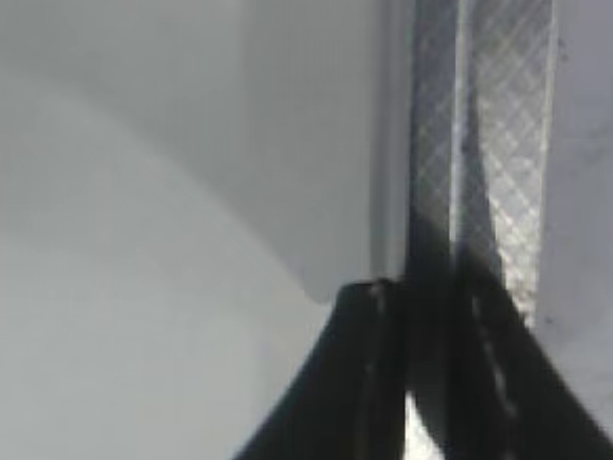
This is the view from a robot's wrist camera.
Looking at this photo, what's the depth of the spot at pixel (439, 57)? Round it. Tell me briefly.
The spot at pixel (439, 57) sits 12 centimeters from the camera.
I want to know how far the spot at pixel (40, 450) is from the camera. Round it. Answer in a sentence.
From the look of it, the spot at pixel (40, 450) is 15 centimeters from the camera.
Report the depth value at the spot at pixel (456, 13). Round it. Answer in a sentence.
The spot at pixel (456, 13) lies at roughly 11 centimeters from the camera.
